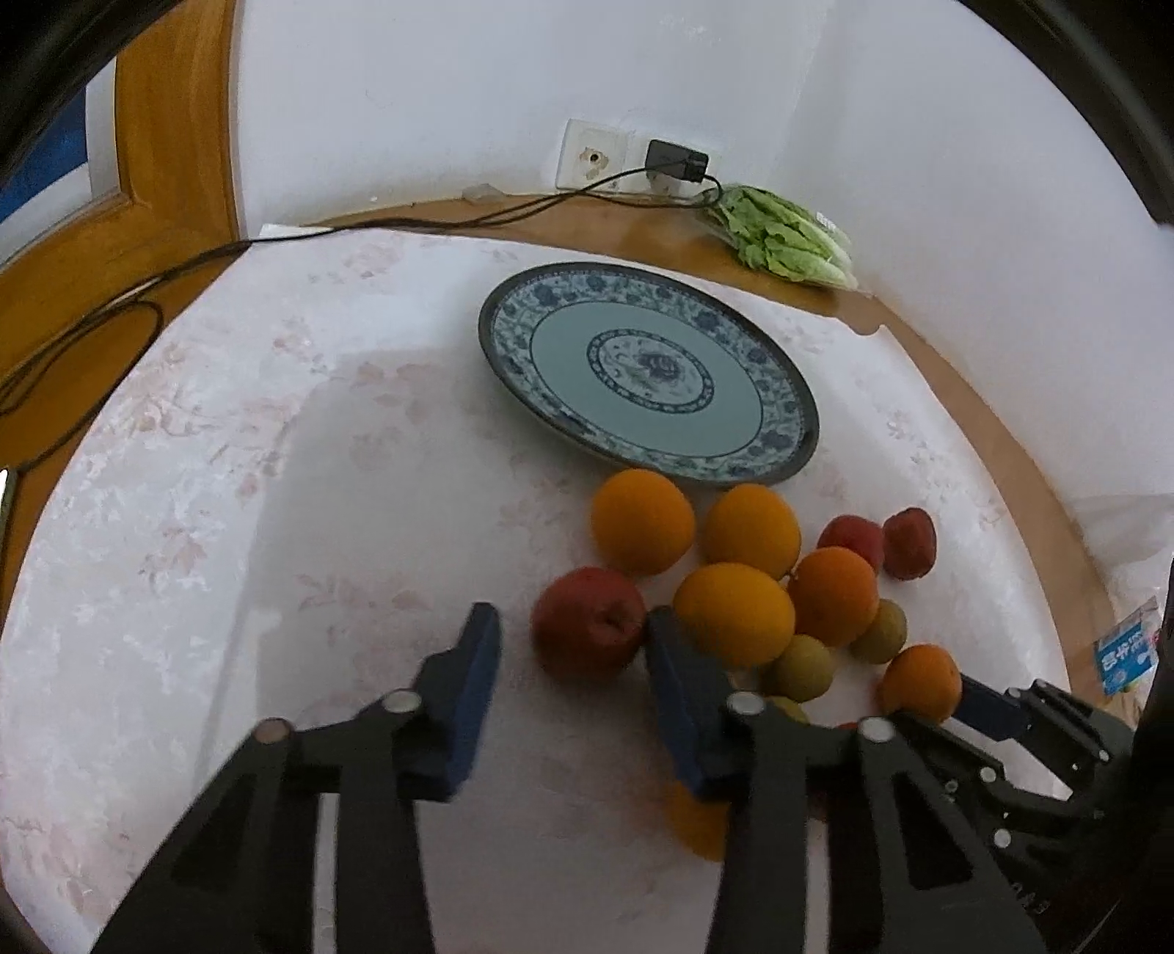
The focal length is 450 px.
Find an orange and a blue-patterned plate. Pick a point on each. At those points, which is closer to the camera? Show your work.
Orange: pixel (642, 521), depth ≈ 13.2 cm
Blue-patterned plate: pixel (650, 372), depth ≈ 21.4 cm
Comparison: 13.2 < 21.4
Closer: orange
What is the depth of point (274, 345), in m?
0.18
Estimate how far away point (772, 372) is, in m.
0.23
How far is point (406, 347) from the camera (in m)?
0.20
